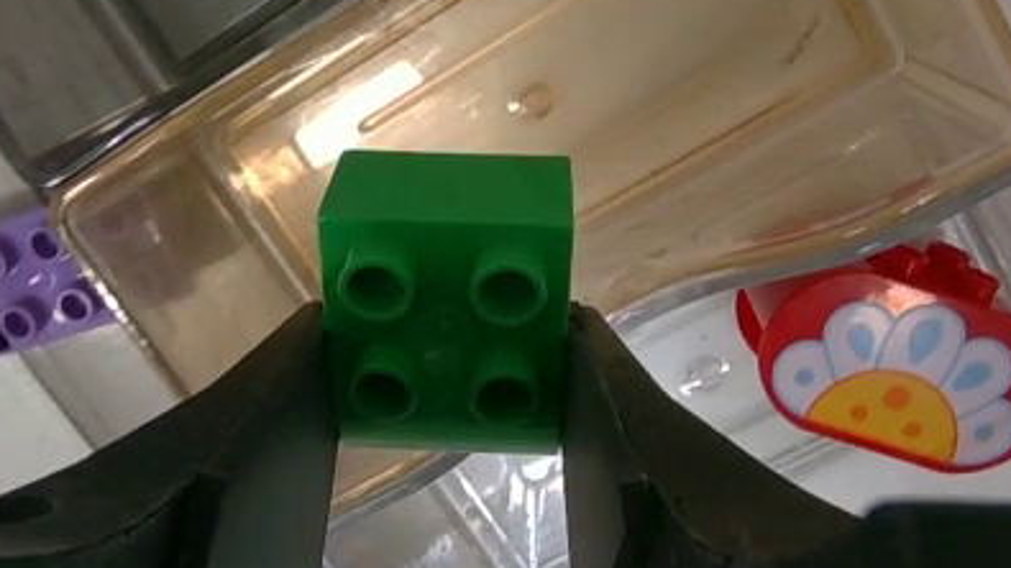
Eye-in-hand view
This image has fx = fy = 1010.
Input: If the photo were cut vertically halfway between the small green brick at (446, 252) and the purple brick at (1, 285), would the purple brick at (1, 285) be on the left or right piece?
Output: Left.
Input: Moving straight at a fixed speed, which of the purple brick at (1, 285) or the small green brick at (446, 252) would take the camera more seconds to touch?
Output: The purple brick.
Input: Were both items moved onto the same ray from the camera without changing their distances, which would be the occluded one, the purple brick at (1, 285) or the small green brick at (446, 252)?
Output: The purple brick.
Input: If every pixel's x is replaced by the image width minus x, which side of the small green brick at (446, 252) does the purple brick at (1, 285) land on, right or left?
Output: Right.
